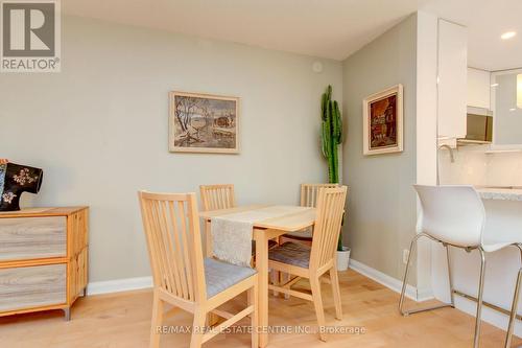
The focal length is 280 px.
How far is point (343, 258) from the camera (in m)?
2.98
